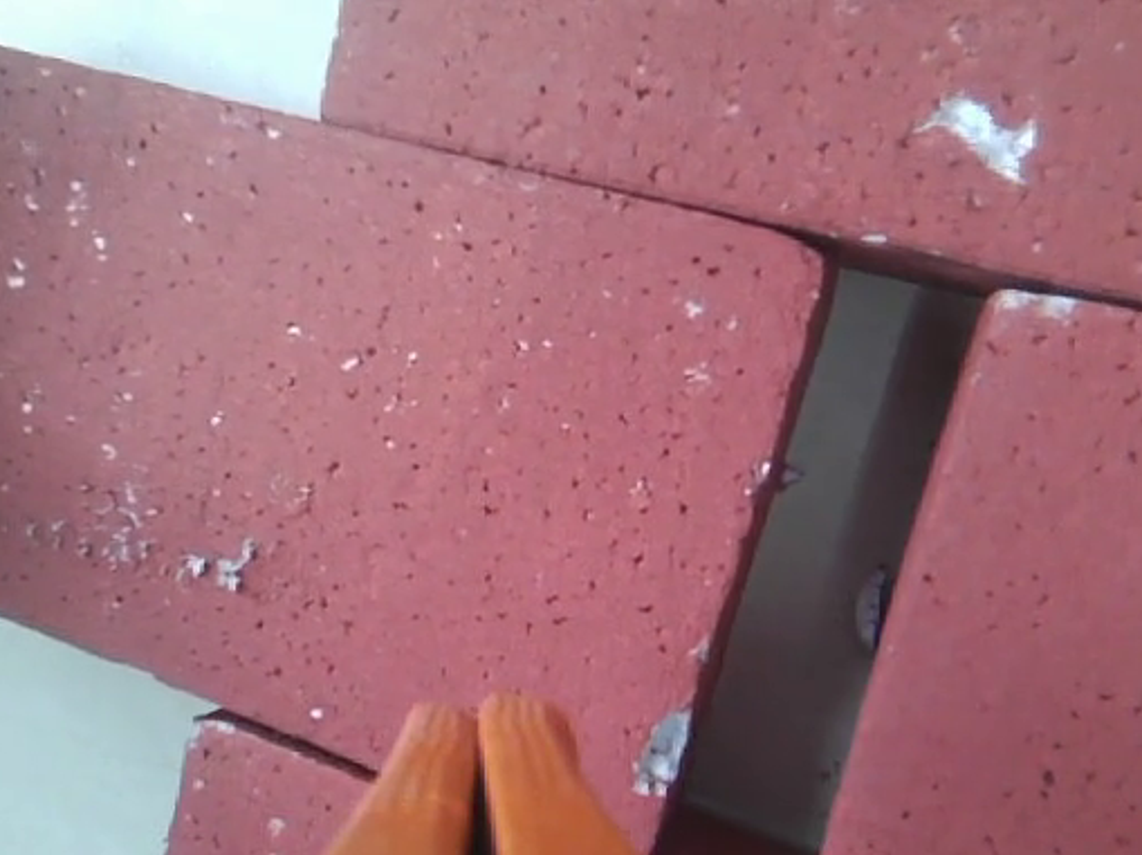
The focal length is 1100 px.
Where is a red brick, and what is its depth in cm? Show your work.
Pixel: (483, 400)
Opposite edges: (163, 676), (319, 127)
Size in pixels = √((319 − 163)² + (676 − 127)²) = 571 px
Physical size ≈ 11.7 cm
Distance = focal length × physical size / size in pixels = 1100 × 11.7 / 571 = 22.5 cm
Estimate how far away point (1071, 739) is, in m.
0.18
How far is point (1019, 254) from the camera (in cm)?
17.7
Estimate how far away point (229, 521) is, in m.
0.23
